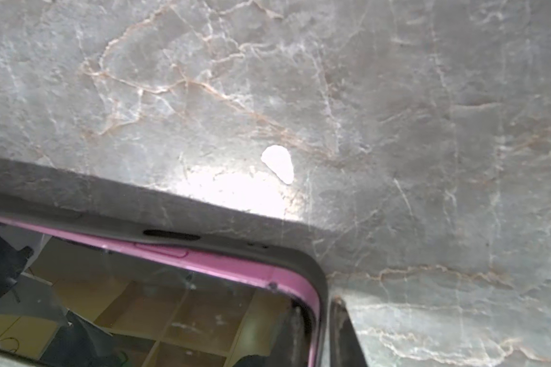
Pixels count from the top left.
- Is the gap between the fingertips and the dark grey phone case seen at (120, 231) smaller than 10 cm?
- yes
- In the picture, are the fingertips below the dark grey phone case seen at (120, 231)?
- yes
